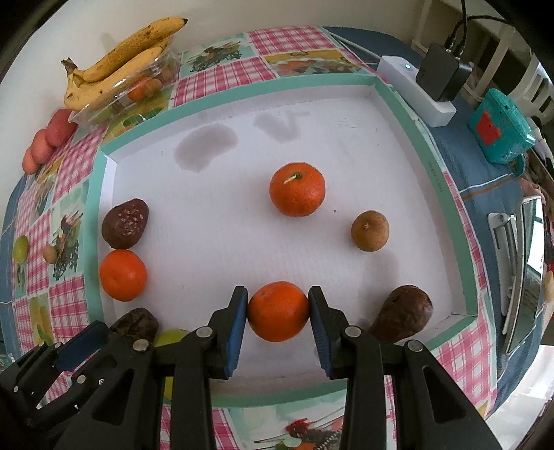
Q1. Of the surface at [271, 59] and the surface at [437, 152], which sits deeper in the scene? Answer in a sentence.
A1. I think the surface at [271, 59].

Q2. Of the surface at [348, 101] and the surface at [432, 213], which sits deeper in the scene? Answer in a sentence.
A2. I think the surface at [348, 101].

Q3. Of the surface at [358, 226] and the surface at [168, 166], which sits deeper in the scene? Answer in a sentence.
A3. I think the surface at [168, 166].

Q4. Report the depth value at the surface at [263, 244]. Report lengths in inches. Tell me briefly.
A4. 5.7 inches, roughly.

Q5. distance the surface at [348, 101] and the surface at [437, 152]
Report lengths in inches. Tell me briefly.
A5. Roughly 4.2 inches in a straight line.

Q6. What distance separates the surface at [263, 244] from the surface at [168, 166], in inches? Answer in a sentence.
A6. It's about 4.5 inches.

